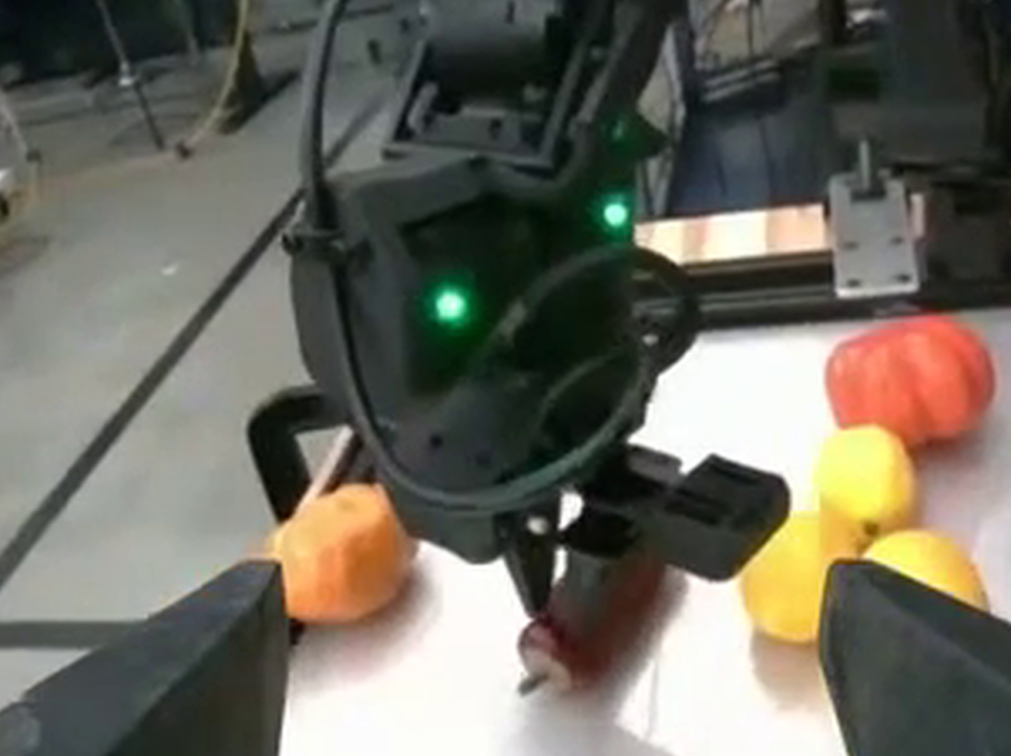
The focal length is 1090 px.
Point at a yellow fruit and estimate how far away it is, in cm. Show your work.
Pixel: (932, 549)
Edges: (884, 537), (979, 579)
Span in pixels = √((979 − 884)² + (579 − 537)²) = 104 px
True span ≈ 4.0 cm
Distance from the camera = focal length × true span / span in pixels = 1090 × 4.0 / 104 = 41.9 cm
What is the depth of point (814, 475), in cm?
54.6
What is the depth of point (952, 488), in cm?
56.4
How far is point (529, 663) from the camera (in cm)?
51.7
